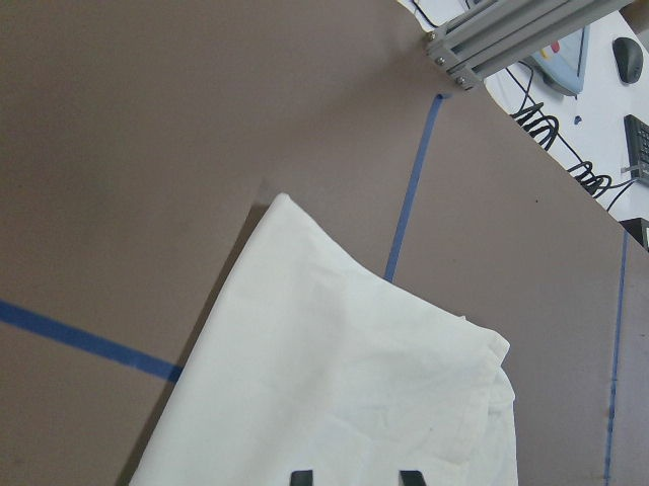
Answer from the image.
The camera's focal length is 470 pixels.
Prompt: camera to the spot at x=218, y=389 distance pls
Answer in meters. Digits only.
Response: 0.298

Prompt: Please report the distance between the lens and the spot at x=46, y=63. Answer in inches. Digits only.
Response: 10.8

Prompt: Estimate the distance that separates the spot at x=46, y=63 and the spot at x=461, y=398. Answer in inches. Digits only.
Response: 16.0

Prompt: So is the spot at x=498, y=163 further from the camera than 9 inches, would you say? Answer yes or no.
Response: yes

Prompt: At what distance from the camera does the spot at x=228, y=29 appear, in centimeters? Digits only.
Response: 35.0

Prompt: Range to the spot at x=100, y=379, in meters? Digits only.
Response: 0.263

